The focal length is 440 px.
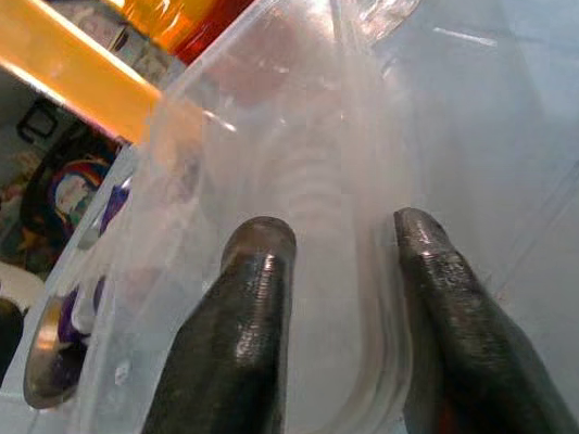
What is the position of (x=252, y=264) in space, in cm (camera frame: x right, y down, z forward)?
(-0.6, 0.8, 7.5)

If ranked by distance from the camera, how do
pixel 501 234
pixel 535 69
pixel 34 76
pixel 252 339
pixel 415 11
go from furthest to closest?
pixel 34 76
pixel 415 11
pixel 535 69
pixel 501 234
pixel 252 339

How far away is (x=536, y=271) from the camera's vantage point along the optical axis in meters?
0.101

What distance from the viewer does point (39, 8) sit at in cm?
27.4

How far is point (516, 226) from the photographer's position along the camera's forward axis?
111 millimetres

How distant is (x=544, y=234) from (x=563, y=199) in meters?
0.011

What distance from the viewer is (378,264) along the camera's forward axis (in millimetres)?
90

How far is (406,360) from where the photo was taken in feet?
0.261

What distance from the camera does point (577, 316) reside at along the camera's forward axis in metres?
0.090

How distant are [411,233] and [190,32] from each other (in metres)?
0.201

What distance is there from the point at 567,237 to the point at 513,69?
0.065m

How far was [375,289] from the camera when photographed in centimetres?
8.8

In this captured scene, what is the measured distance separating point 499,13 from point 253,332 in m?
0.155

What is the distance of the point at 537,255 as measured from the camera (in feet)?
0.340

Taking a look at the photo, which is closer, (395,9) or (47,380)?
(395,9)

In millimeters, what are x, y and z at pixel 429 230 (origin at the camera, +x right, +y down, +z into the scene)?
(29, 3, 92)

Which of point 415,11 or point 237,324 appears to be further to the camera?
point 415,11

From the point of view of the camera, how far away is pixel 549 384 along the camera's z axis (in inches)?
2.51

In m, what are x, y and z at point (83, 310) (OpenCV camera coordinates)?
(-0.105, 0.048, 0.230)

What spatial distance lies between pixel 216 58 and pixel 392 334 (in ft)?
0.557

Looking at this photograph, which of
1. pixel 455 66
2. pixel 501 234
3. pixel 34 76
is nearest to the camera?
pixel 501 234

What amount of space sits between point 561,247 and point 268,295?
74 mm

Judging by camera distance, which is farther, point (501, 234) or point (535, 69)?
point (535, 69)
